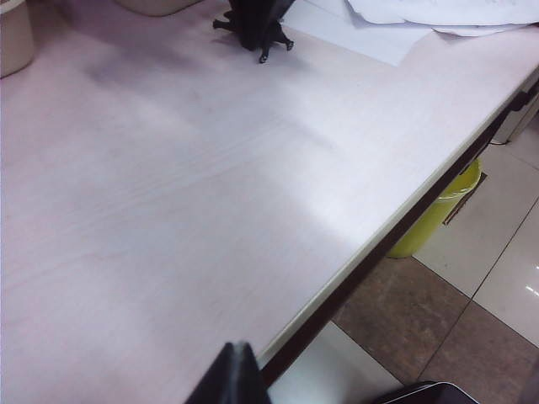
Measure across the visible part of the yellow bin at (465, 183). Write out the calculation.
Actual size ≈ 31.4 cm
Edge pixels: (397, 257), (480, 165)
Size in pixels = √((480 − 397)² + (257 − 165)²) = 124 px
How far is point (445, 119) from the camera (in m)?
0.263
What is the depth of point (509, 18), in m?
0.347
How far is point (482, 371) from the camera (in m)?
0.858
